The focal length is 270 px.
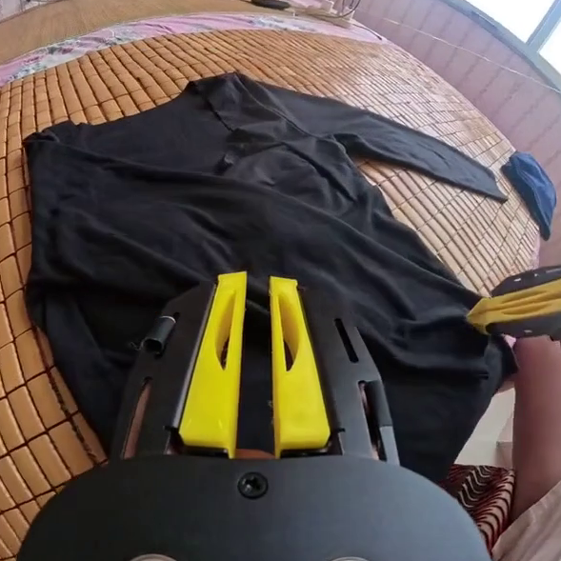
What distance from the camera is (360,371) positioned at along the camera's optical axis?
0.258 ft

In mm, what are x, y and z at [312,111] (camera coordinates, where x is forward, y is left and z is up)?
(355, -52, 251)

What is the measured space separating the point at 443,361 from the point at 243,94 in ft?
1.356

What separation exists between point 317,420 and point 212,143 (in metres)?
0.298

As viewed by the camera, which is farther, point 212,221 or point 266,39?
point 266,39

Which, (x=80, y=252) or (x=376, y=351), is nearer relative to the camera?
(x=80, y=252)

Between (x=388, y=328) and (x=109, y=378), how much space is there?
0.230 meters

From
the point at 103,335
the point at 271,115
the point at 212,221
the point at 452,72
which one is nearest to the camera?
the point at 103,335

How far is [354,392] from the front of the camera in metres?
0.073

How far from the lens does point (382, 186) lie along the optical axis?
331mm

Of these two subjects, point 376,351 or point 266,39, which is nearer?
point 376,351

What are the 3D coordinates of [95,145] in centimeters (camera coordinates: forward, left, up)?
(22.6, 19.9, 14.7)

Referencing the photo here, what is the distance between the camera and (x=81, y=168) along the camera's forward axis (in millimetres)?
206

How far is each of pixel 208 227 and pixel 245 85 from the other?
26.4 cm

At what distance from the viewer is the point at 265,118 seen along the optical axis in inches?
12.41

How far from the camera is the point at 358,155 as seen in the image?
344mm

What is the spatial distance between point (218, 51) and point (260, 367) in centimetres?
55.2

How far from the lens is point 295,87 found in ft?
1.290

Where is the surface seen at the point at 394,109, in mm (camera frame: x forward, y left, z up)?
(472, -247, 359)

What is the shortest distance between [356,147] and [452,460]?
1.300ft

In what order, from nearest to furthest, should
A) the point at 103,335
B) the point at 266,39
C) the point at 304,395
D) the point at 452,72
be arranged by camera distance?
the point at 304,395 < the point at 103,335 < the point at 266,39 < the point at 452,72

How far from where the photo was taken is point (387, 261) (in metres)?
0.262

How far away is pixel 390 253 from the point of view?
0.266m
